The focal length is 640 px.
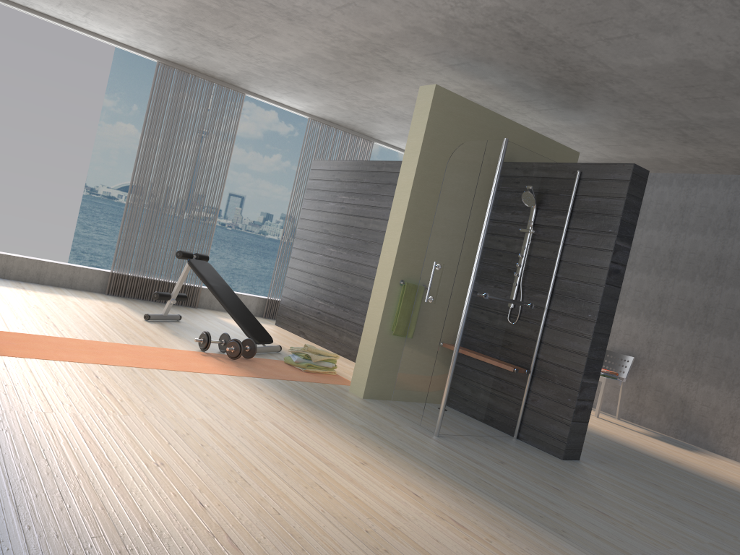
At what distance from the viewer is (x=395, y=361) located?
5159 millimetres

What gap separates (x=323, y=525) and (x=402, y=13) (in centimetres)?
338

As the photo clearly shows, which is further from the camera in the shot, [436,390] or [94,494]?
[436,390]

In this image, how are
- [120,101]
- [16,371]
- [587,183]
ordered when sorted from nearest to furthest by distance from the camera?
1. [16,371]
2. [587,183]
3. [120,101]

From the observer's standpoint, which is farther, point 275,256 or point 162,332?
point 275,256

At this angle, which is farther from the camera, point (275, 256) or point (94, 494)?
point (275, 256)

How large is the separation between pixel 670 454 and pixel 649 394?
4.27 feet

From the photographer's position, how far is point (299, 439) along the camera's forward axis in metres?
3.58

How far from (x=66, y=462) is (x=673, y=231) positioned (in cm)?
642

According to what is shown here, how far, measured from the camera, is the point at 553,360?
4.73 m

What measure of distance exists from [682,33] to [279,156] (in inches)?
1346

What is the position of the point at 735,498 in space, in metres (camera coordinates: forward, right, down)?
(4.59, 2.62, 1.58)

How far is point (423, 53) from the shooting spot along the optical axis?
510 cm

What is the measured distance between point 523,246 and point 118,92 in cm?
3605

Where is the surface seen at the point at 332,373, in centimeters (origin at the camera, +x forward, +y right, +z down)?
(568, -34, 85)

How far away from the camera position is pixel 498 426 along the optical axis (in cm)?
471

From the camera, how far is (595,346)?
4.54 m

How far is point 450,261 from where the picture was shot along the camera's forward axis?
178 inches

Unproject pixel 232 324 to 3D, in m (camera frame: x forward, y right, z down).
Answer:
(7.37, -1.58, 0.54)

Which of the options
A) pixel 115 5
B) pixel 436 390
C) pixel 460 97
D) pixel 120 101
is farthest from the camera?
pixel 120 101

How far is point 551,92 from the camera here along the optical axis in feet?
17.5

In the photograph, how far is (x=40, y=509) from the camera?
2.15 meters

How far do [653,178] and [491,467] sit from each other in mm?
4740
